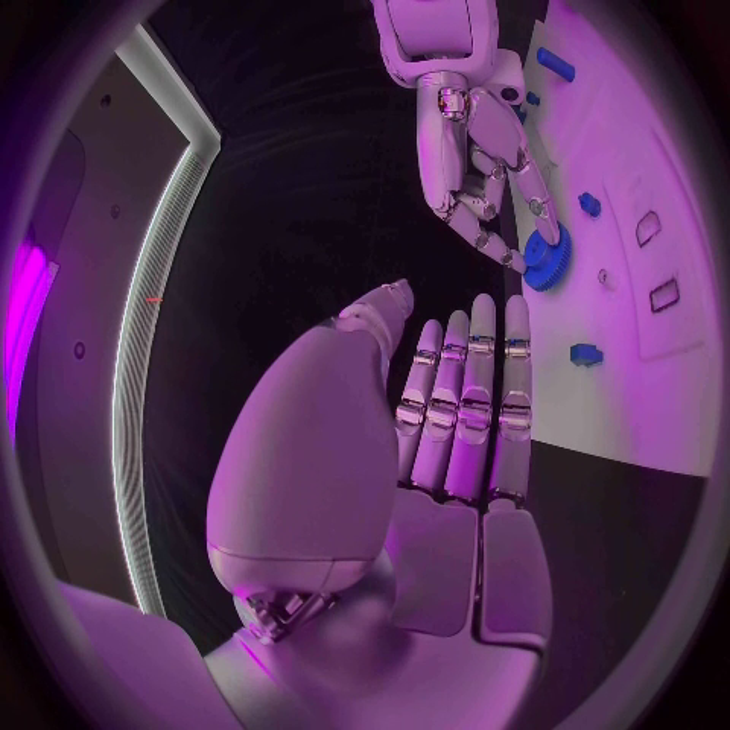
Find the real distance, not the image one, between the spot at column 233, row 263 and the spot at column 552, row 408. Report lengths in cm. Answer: My estimate is 113.2 cm.
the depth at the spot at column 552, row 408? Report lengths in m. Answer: About 0.159 m.
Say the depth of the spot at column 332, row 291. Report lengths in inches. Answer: Estimated at 27.4 in.
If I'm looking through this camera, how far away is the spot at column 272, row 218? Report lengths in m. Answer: That's 0.793 m.
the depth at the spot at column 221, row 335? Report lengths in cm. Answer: 78.0 cm.
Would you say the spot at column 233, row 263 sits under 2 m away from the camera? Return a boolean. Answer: true
